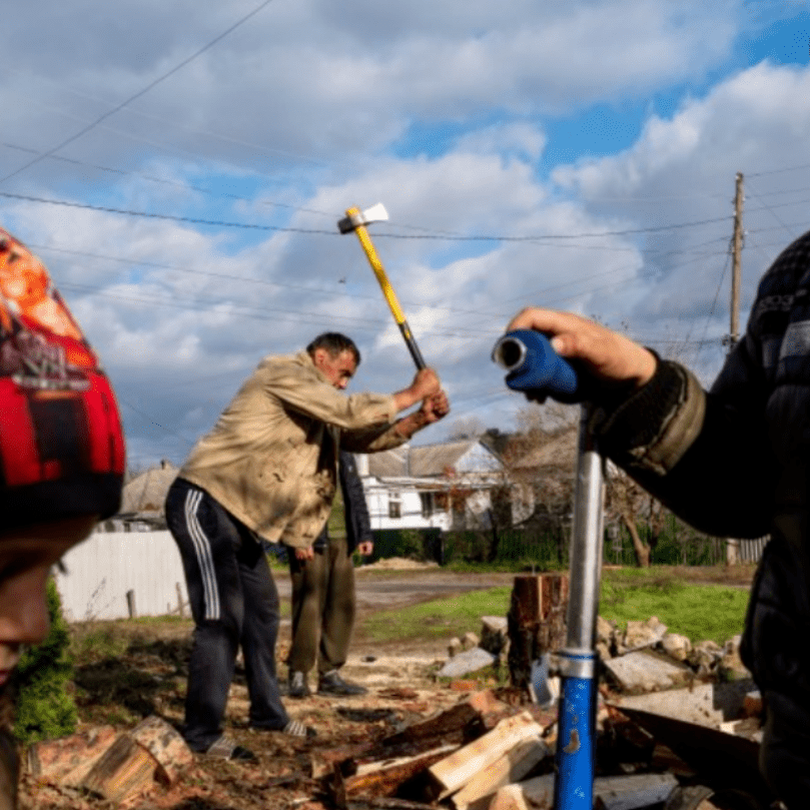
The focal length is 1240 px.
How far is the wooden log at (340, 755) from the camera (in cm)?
593.6
